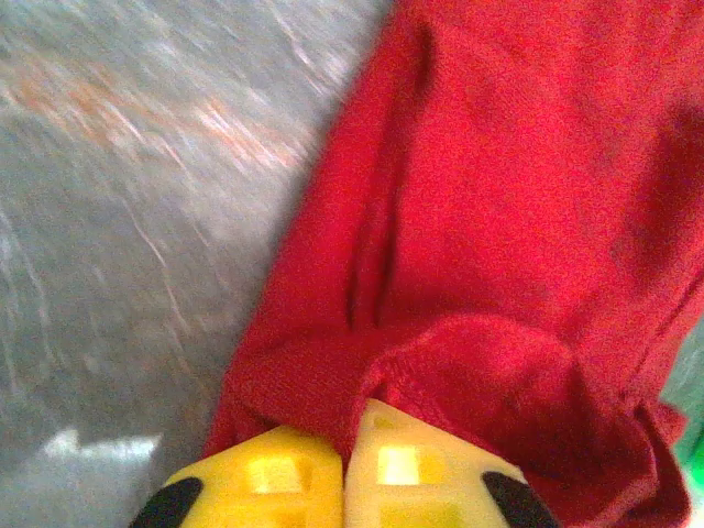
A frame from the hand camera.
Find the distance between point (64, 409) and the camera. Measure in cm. 7.5 cm, roughly.
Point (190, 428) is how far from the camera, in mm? 90 mm, roughly.
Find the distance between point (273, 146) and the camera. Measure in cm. About 8.1 cm from the camera.
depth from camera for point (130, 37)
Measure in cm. That's 6.3 cm.
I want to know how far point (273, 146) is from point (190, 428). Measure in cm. Around 6.0 cm, point to point.
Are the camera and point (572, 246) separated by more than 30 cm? No.
